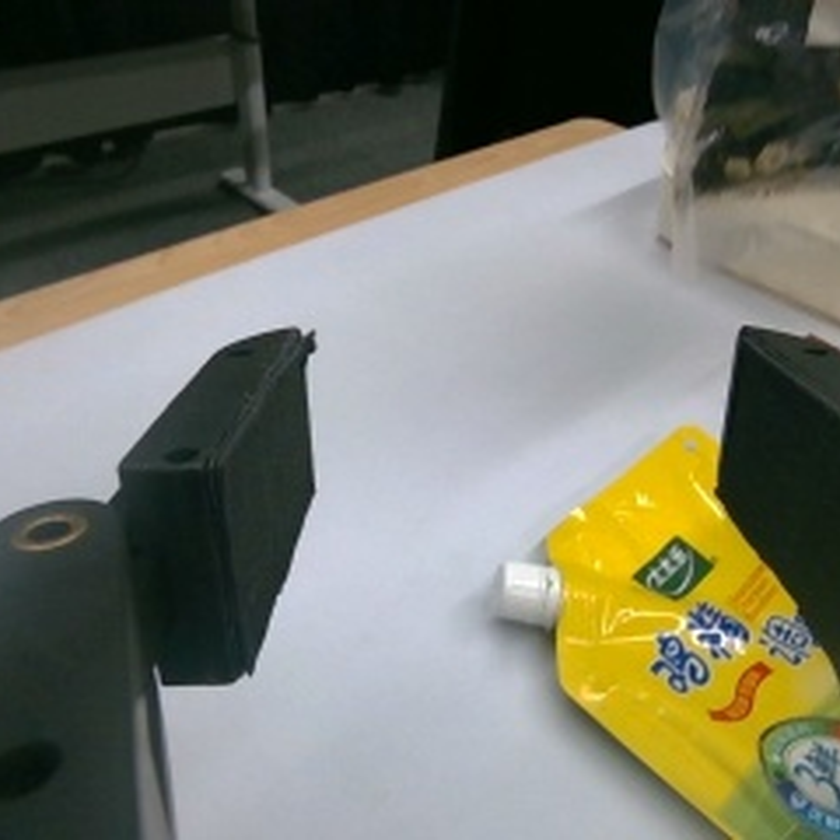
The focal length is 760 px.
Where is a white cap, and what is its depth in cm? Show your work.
Pixel: (526, 589)
Opposite edges: (495, 585), (560, 599)
Span in pixels = √((560 - 495)² + (599 - 585)²) = 66 px
Actual span ≈ 2.3 cm
Depth = focal length · actual span / span in pixels = 760 · 2.3 / 66 = 26.5 cm
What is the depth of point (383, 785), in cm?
22.8
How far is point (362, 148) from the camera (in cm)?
231.5
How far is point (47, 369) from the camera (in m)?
0.361
